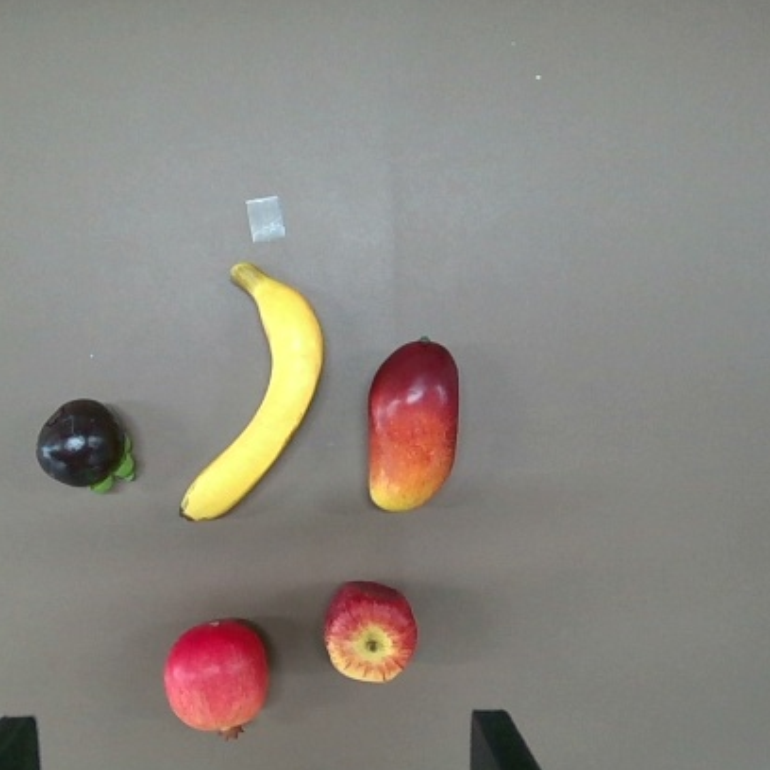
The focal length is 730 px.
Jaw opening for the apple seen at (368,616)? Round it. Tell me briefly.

I'd say 7 cm.

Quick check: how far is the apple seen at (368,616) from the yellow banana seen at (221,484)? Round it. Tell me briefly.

It's about 14 cm.

